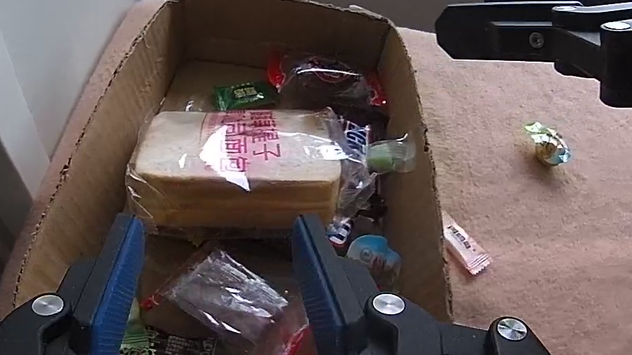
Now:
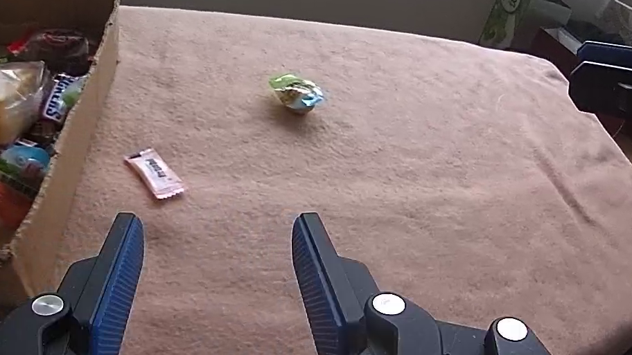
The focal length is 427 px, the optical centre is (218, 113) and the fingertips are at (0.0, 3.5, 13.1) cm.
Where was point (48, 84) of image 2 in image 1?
[344, 139]
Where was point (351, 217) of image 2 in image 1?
[599, 278]
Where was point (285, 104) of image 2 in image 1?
[541, 157]
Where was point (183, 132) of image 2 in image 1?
[466, 189]
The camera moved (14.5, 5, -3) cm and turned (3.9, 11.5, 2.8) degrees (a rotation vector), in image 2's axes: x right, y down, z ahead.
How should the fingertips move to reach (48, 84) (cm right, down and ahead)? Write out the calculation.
In image 1: (344, 139)
Lens distortion: small
Corrected for the turn = (344, 139) rotated by (-3.9, -11.5, -2.8) degrees = (257, 163)
Parallax in x = 257 − 48 = 209 px
Pixels from centre = 257 − 218 = 39 px
Depth = (focal length × move right − pixels from centre × move ahead) / parallax = (427 × 14.5 − 39 × (-3)) / 209 = (6191.5 − (-117)) / 209 = 6308.5 / 209 = 30.2 cm
Right of the camera ≈ -12.7 cm
Down from the camera ≈ -2.2 cm
From the fingertips = (right, down, depth) − fingertips = (-12.7, -2.2, 30.2) − (0.0, 3.5, 13.1) = (-12.7, -5.7, 17.1) cm
Between the fingers? no
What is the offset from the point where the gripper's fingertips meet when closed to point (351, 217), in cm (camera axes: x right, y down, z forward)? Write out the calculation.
In image 1: (599, 278)
Lens distortion: too large to triangulate
Depth ≈ 26.4 cm
Right of the camera ≈ 8.7 cm
Down from the camera ≈ 6.8 cm
From the fingertips = (right, down, depth) − fingertips = (8.7, 6.8, 26.4) − (0.0, 3.5, 13.1) = (8.7, 3.3, 13.3) cm
Between the fingers? no
